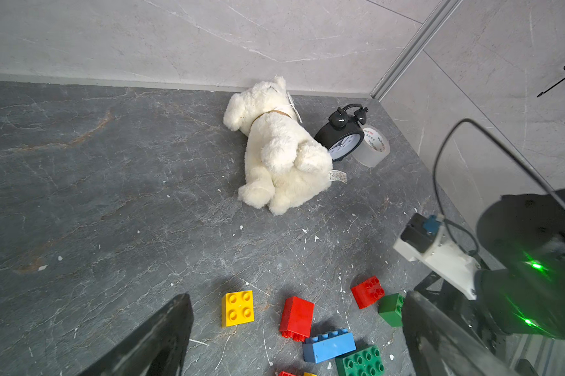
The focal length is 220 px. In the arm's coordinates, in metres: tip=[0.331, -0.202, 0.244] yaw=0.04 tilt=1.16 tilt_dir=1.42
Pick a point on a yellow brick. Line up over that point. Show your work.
Yellow brick: pixel (237, 302)
Going straight down, the gripper lands at: (223, 342)
Gap right in the image ≈ 0.004 m
Gap up in the image ≈ 0.035 m
Image right, in the arm's axes = (cos(yaw), sin(yaw)) = (cos(0.04), sin(0.04)) = (0.999, 0.040)
Image up, in the arm's axes = (-sin(yaw), cos(yaw)) = (-0.040, 0.999)
Move = gap right · image right + gap up · image up = 0.004 · (0.999, 0.040) + 0.035 · (-0.040, 0.999) = (0.003, 0.035) m
Target = tip + move = (0.331, -0.202) + (0.003, 0.035) = (0.334, -0.167) m
Distance to move = √(0.003² + 0.035²) = 0.035 m
Lined up to begin with (within 0.02 m)? 0.035 ≥ 0.02, so no
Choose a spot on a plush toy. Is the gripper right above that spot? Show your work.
Plush toy: pixel (287, 160)
Going straight down, the gripper lands at: (223, 342)
Gap right in the image ≈ 0.031 m
Gap up in the image ≈ 0.187 m
Image right, in the arm's axes = (cos(yaw), sin(yaw)) = (cos(0.04), sin(0.04)) = (0.999, 0.040)
Image up, in the arm's axes = (-sin(yaw), cos(yaw)) = (-0.040, 0.999)
Move = gap right · image right + gap up · image up = 0.031 · (0.999, 0.040) + 0.187 · (-0.040, 0.999) = (0.023, 0.188) m
Target = tip + move = (0.331, -0.202) + (0.023, 0.188) = (0.354, -0.014) m
Distance to move = √(0.023² + 0.188²) = 0.189 m
Lined up (within 0.02 m)? 0.189 ≥ 0.02, so no
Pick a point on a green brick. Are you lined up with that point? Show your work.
Green brick: pixel (358, 365)
Going straight down, the gripper lands at: (223, 342)
Gap right in the image ≈ 0.180 m
Gap up in the image ≈ -0.022 m
Image right, in the arm's axes = (cos(yaw), sin(yaw)) = (cos(0.04), sin(0.04)) = (0.999, 0.040)
Image up, in the arm's axes = (-sin(yaw), cos(yaw)) = (-0.040, 0.999)
Move = gap right · image right + gap up · image up = 0.180 · (0.999, 0.040) + (-0.022) · (-0.040, 0.999) = (0.181, -0.015) m
Target = tip + move = (0.331, -0.202) + (0.181, -0.015) = (0.512, -0.217) m
Distance to move = √(0.181² + (-0.015)²) = 0.182 m
Lined up (within 0.02 m)? 0.182 ≥ 0.02, so no
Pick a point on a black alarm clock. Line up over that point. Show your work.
Black alarm clock: pixel (339, 136)
Going straight down, the gripper lands at: (223, 342)
Gap right in the image ≈ 0.148 m
Gap up in the image ≈ 0.311 m
Image right, in the arm's axes = (cos(yaw), sin(yaw)) = (cos(0.04), sin(0.04)) = (0.999, 0.040)
Image up, in the arm's axes = (-sin(yaw), cos(yaw)) = (-0.040, 0.999)
Move = gap right · image right + gap up · image up = 0.148 · (0.999, 0.040) + 0.311 · (-0.040, 0.999) = (0.135, 0.317) m
Target = tip + move = (0.331, -0.202) + (0.135, 0.317) = (0.466, 0.115) m
Distance to move = √(0.135² + 0.317²) = 0.345 m
Lined up to begin with (within 0.02 m)? 0.345 ≥ 0.02, so no
